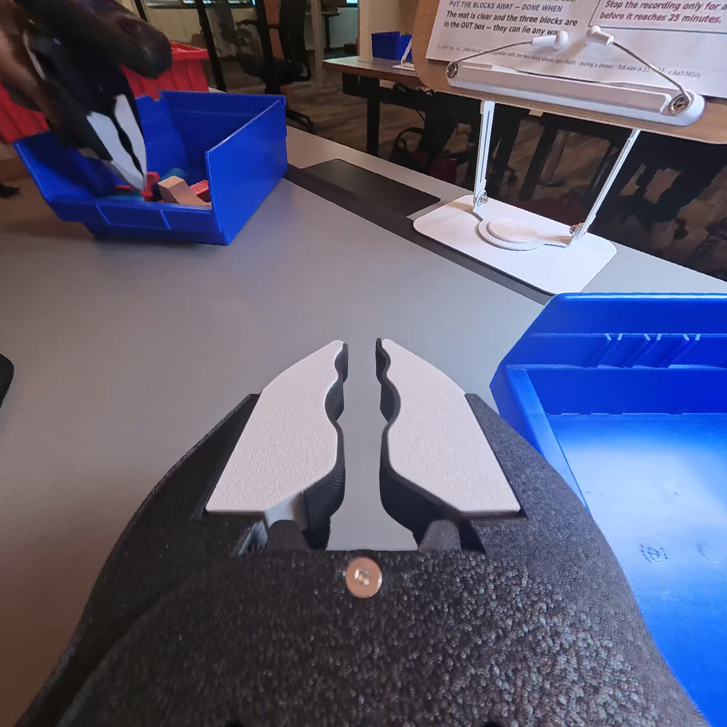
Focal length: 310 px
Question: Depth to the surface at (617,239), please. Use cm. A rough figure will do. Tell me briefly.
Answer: I'd estimate 162 centimeters.

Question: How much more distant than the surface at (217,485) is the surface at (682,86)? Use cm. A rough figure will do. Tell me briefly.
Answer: Around 15 centimeters, I think.

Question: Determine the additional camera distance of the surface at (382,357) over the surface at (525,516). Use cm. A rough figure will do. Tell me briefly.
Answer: The surface at (382,357) is farther by 6 centimeters.

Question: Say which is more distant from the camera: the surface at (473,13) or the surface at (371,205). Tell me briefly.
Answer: Farther: the surface at (371,205)

